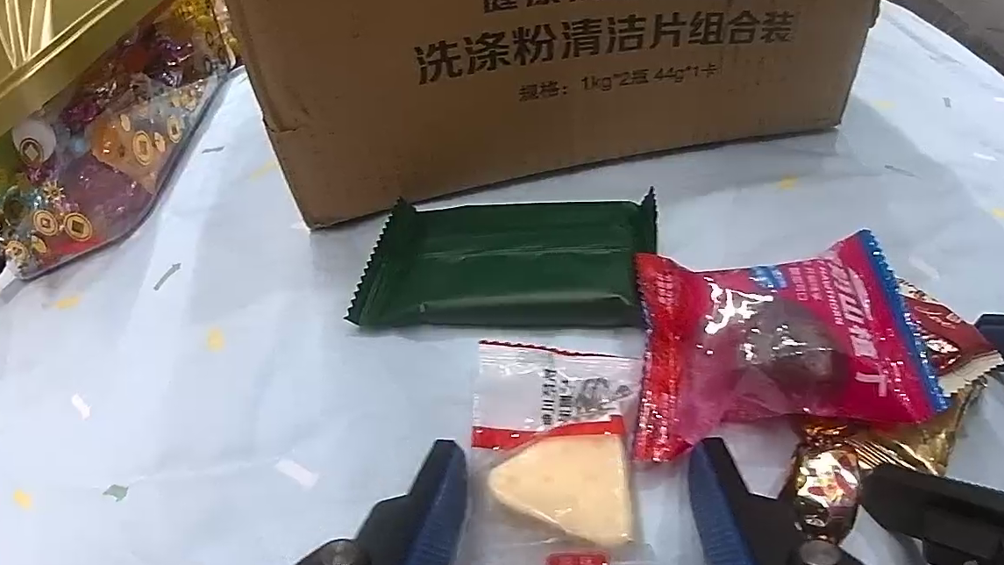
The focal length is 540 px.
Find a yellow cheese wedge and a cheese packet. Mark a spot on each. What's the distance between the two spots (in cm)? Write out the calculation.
Yellow cheese wedge: at (566, 480), depth ≈ 11.4 cm
Cheese packet: at (551, 520), depth ≈ 10.9 cm
Difference across the image ≈ 0.8 cm
Depth difference = 11.4 − 10.9 = 0.5 cm
Total distance = √(difference across the image² + depth difference²) = √(0.8² + 0.5²) = 0.9 cm
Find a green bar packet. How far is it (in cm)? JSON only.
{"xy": [537, 262], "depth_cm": 15.7}
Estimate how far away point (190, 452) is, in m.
0.125
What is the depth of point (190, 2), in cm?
23.5
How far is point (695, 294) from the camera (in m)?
0.126
